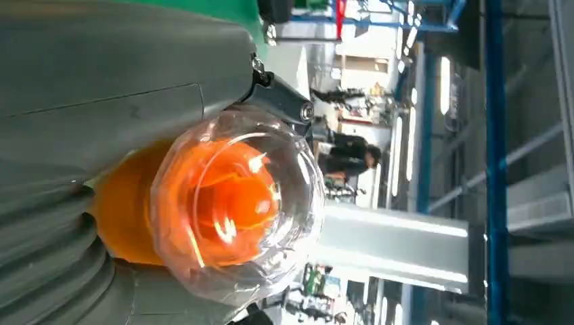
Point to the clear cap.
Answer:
(236,210)

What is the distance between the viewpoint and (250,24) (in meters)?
0.925
